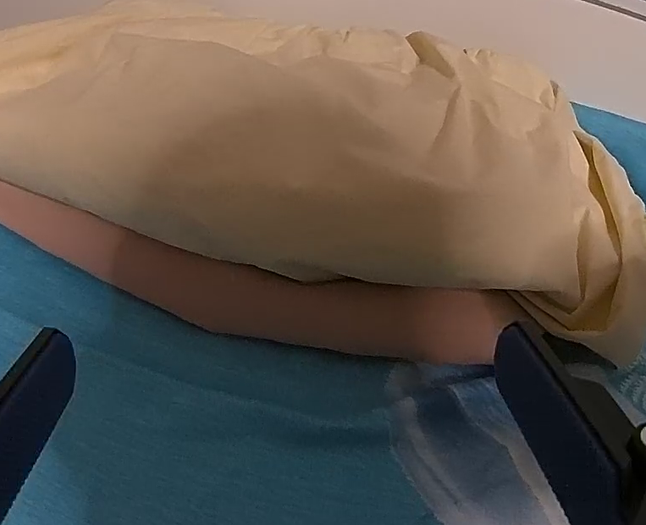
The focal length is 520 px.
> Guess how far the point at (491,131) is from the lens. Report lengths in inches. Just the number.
9.3
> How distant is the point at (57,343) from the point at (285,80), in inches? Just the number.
7.1
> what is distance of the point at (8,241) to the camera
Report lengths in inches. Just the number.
10.1
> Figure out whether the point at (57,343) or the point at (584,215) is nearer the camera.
point at (57,343)
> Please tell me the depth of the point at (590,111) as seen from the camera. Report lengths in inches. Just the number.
15.2
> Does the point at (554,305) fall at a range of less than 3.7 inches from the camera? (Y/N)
N
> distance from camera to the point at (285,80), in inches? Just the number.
9.3
